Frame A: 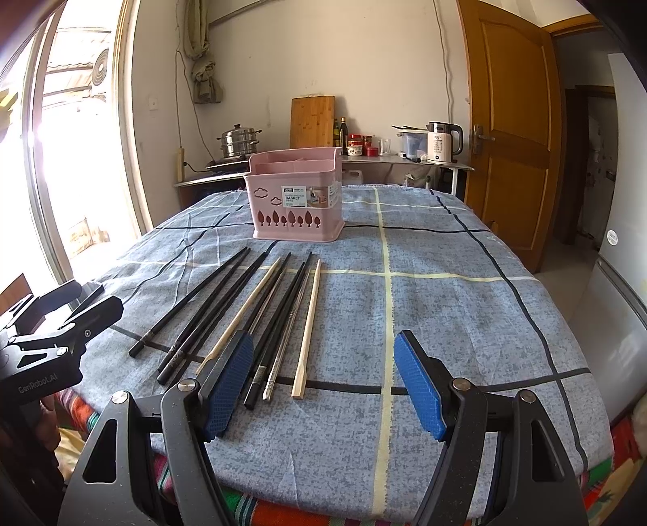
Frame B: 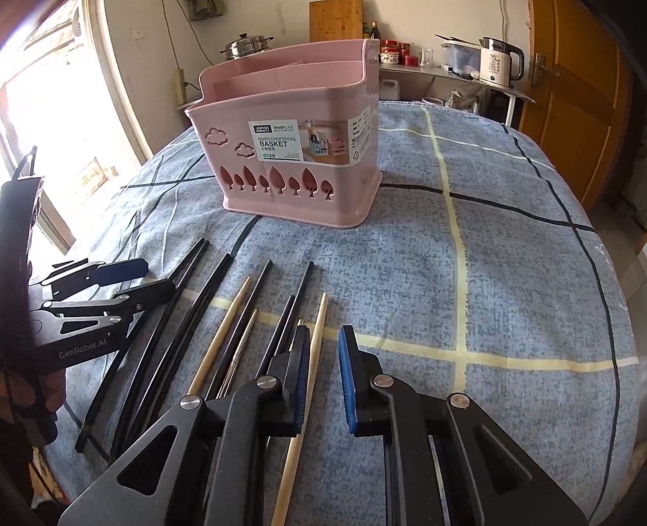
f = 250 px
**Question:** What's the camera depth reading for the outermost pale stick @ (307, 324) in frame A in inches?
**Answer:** Maybe 8.7 in.

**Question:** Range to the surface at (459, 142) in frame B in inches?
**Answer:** The camera is 10.9 in from the surface at (459, 142) in frame B.

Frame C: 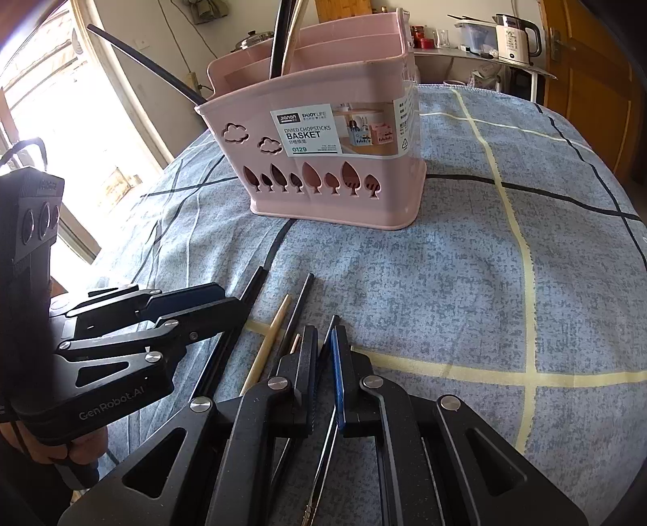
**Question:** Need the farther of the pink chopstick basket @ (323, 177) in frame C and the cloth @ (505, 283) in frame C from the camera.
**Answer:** The pink chopstick basket is further away.

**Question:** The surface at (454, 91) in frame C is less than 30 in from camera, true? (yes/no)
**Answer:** yes

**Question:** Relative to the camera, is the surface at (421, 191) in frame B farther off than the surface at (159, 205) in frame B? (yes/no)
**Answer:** no

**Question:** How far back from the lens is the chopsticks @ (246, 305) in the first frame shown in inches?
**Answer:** It's 9.8 in away.

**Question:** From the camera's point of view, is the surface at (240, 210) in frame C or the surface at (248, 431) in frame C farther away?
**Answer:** The surface at (240, 210) in frame C.

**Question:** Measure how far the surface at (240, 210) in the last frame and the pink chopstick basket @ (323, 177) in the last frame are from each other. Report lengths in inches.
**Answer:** About 4.0 in, straight-line.

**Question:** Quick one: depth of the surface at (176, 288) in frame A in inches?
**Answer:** Close to 11.2 in.

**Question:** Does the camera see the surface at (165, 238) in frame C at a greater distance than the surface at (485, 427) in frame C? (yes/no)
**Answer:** yes

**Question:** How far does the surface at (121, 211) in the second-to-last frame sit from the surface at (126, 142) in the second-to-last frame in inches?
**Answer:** Best guess: 45.0 in.

